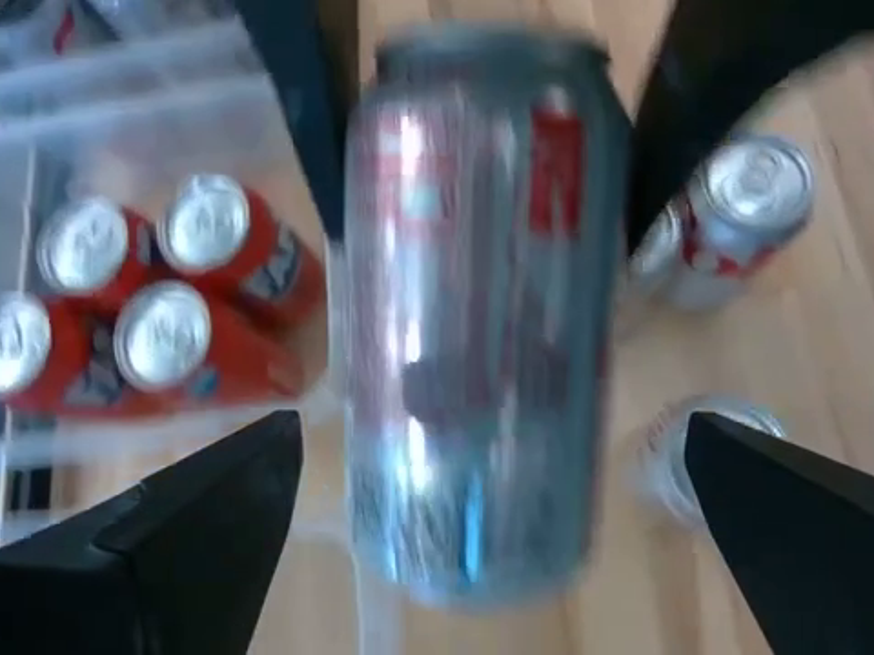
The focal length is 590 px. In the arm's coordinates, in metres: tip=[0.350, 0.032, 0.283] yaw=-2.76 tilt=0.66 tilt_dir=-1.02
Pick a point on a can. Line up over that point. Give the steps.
Can: at (476, 310)
Going straight down, the gripper lands at: (502, 444)
Error right in the picture ≈ -0.003 m
Error up in the picture ≈ 0.026 m
Picture right, in the arm's axes = (cos(yaw), sin(yaw)) = (cos(-2.76), sin(-2.76)) = (-0.928, -0.372)
Picture up, in the arm's axes = (-sin(yaw), cos(yaw)) = (0.372, -0.928)
Move = error right × picture right + error up × picture up = -0.003 × (-0.928, -0.372) + 0.026 × (0.372, -0.928) = (0.012, -0.023) m
New position = tip + move = (0.350, 0.032) + (0.012, -0.023) = (0.362, 0.009) m
Distance to move = √(0.012² + (-0.023)²) = 0.026 m
Lined up to begin with (within 0.02 m)? 0.026 ≥ 0.02, so no
